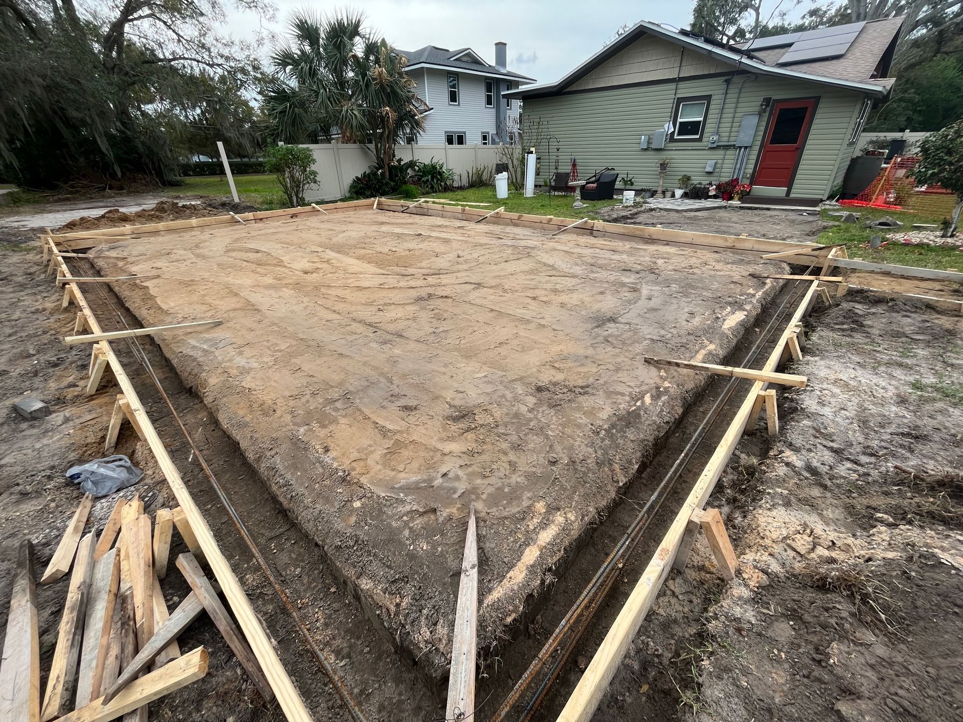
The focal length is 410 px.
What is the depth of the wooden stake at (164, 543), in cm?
185.4
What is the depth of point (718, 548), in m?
1.74
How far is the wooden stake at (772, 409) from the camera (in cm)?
267.6
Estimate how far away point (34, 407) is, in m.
3.05
